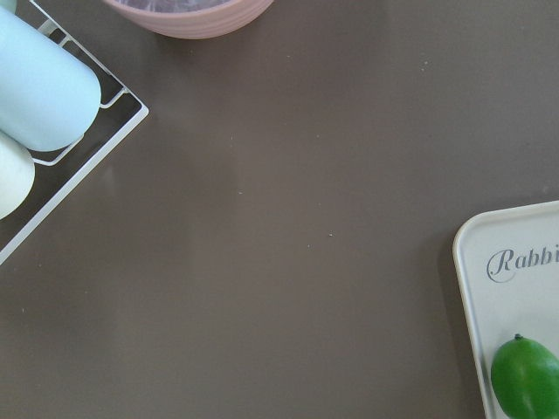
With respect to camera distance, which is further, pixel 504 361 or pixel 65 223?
pixel 65 223

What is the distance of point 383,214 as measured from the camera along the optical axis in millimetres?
365

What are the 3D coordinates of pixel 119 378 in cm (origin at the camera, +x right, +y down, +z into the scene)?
(-14.2, 14.7, 35.8)

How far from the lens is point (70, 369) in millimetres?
361

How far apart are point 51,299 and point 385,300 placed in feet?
0.98

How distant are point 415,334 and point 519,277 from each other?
104mm

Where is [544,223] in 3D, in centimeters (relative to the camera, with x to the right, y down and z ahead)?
(23.3, 1.0, 35.7)

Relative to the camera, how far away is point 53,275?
37.0 cm

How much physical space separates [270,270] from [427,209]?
151 mm

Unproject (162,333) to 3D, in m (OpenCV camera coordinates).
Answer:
(-0.105, 0.108, 0.361)

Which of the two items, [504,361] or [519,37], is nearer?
[504,361]

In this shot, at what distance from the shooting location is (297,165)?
37.2cm

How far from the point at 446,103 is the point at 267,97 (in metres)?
0.17

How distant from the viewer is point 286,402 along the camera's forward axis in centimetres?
35.2

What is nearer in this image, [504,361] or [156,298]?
[504,361]

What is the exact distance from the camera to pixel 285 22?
1.267 feet

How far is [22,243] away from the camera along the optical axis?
1.226 ft

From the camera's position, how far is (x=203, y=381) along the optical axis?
35.6 cm

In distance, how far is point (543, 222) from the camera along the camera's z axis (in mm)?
357

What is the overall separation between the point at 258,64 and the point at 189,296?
22.4cm

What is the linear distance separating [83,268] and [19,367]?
0.10 m
